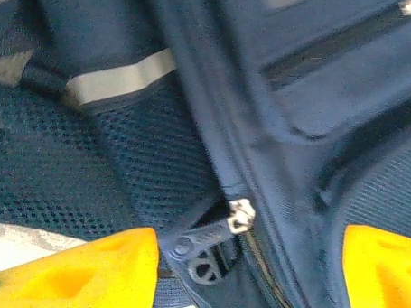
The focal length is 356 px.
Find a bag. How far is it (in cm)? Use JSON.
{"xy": [339, 77], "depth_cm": 17.2}
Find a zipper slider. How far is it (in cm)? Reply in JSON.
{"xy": [241, 215], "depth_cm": 16.8}
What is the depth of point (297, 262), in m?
0.181
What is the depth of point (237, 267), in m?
0.181
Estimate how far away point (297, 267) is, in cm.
18.1
